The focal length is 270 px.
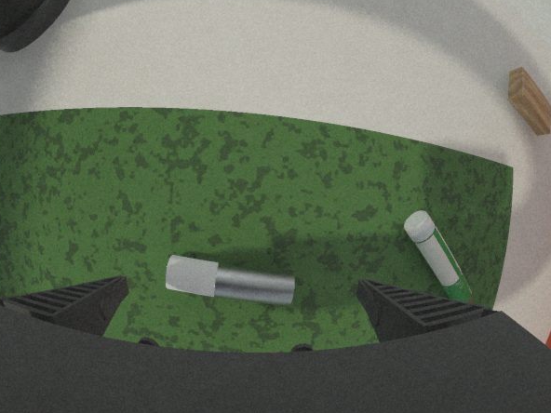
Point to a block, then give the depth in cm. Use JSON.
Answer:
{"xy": [530, 101], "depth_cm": 15.0}

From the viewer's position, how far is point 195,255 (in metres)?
0.141

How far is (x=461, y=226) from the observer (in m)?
0.165

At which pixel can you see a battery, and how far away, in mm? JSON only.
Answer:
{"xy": [230, 281], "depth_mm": 126}

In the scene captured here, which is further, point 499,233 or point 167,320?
point 499,233

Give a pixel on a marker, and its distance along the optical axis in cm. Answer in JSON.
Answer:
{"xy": [437, 256], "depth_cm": 14.4}

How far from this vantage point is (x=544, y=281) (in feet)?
0.644

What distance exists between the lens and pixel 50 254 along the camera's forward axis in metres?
0.127

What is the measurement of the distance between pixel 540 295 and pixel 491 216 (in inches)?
6.83

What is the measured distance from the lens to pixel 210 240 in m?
0.141

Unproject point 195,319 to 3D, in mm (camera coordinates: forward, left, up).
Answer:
(143, 46, -66)

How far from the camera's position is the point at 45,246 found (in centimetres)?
12.6

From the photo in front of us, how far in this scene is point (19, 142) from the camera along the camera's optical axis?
0.118 meters

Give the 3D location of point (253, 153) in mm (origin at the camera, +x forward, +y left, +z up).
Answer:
(141, 12, 28)

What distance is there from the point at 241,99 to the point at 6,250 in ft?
0.644

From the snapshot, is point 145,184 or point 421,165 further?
point 421,165

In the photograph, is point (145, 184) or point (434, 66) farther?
point (434, 66)

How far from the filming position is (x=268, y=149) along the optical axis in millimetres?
142

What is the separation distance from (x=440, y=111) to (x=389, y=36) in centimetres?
6.3
